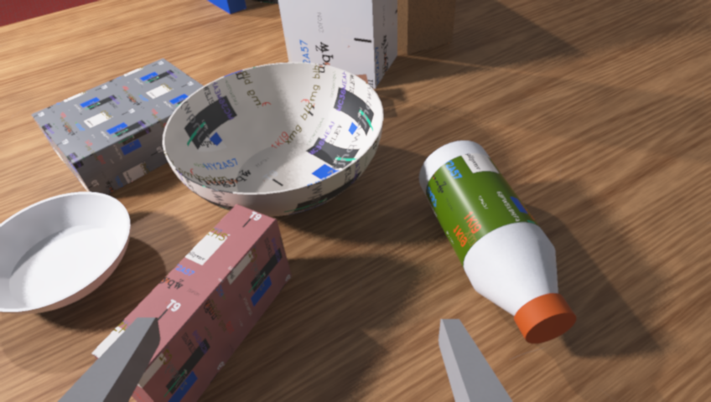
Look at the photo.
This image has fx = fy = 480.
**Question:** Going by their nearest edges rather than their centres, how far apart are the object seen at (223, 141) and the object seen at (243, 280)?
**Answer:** 5 mm

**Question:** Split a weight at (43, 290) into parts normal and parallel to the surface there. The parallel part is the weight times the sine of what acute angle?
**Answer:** 0°

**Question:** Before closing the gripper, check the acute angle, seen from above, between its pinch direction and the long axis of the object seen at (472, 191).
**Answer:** 76°

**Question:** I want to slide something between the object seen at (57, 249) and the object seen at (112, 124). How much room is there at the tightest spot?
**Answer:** 18 mm

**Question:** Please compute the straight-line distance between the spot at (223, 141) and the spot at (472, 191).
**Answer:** 218 mm

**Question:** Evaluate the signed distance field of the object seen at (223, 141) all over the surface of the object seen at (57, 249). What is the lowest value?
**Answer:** 47 mm

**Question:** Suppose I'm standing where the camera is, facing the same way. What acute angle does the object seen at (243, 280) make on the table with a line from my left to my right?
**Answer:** 61°

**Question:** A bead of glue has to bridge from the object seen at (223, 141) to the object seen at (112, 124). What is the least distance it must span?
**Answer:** 20 mm

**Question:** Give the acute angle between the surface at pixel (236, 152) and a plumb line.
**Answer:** 54°

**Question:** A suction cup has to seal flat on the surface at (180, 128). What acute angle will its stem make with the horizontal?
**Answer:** 14°

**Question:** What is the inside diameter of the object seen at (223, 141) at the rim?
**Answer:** 161 mm

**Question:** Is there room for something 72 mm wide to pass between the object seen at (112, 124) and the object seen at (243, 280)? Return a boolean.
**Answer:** true

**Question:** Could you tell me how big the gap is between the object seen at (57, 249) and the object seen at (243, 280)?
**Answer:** 67 mm

